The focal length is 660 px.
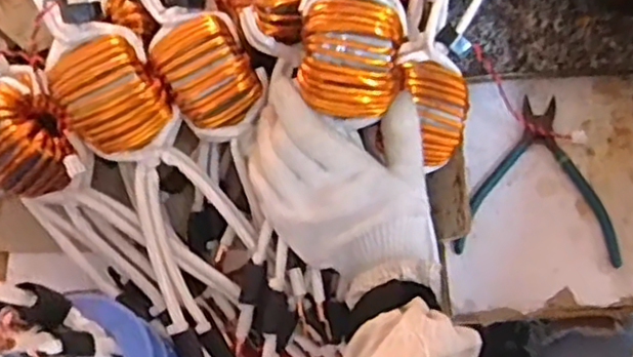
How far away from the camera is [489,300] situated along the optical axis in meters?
0.500

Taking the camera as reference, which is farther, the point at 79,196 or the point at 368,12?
the point at 79,196

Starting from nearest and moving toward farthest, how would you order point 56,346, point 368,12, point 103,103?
point 56,346
point 368,12
point 103,103

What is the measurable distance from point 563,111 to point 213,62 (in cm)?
28.6

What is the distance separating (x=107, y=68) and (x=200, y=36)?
0.068 m

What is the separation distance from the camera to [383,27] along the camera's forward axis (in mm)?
429

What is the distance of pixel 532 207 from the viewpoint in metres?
0.517

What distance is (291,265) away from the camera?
19.58 inches

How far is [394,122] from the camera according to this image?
45.1 cm

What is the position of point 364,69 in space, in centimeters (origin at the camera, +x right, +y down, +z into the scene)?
(3.3, -7.1, 42.7)

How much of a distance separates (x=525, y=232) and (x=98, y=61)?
34.0 centimetres

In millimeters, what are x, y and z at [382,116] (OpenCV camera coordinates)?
(47, -43, 453)

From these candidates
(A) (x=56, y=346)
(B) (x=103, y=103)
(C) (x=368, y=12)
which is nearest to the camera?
(A) (x=56, y=346)

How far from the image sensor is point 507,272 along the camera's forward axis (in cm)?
50.6

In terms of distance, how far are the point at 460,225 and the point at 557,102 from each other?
0.144 meters

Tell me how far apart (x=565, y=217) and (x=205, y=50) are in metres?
0.308

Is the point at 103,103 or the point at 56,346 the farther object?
the point at 103,103

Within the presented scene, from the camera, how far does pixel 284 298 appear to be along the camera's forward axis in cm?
50.4

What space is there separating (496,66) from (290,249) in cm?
23.7

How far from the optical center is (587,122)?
0.529 metres

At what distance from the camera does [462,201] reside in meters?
0.501

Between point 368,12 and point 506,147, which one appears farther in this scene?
point 506,147

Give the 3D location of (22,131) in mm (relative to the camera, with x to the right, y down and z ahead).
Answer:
(-200, -33, 506)
